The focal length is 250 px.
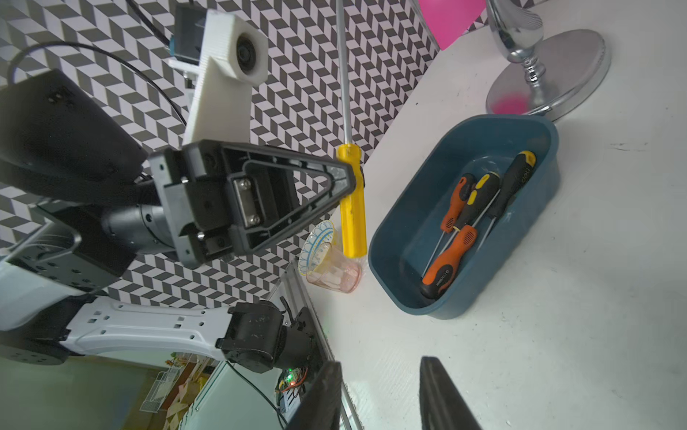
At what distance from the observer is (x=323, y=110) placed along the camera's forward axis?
23.52 inches

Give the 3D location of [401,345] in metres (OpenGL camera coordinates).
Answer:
(0.076, -0.157, -0.303)

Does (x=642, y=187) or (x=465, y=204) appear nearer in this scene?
(x=642, y=187)

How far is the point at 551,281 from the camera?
8.49 inches

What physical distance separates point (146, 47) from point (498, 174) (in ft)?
1.975

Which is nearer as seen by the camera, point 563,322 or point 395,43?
point 563,322

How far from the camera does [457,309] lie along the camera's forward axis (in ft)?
0.797

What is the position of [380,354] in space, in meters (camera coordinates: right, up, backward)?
(0.051, -0.177, -0.321)

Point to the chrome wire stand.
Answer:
(572, 62)

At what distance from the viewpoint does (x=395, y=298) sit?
0.261 meters

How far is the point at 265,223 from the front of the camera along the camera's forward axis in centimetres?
15.3

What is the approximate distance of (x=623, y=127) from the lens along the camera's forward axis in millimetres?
232

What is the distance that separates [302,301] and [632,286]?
489mm

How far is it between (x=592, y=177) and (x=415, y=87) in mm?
474

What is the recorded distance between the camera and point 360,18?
56.8 centimetres

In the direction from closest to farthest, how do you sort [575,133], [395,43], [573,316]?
[573,316]
[575,133]
[395,43]

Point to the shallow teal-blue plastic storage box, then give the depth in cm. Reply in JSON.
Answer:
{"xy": [409, 217], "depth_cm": 36.2}

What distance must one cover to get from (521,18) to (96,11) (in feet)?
2.017

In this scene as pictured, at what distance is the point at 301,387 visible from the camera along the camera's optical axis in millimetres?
390
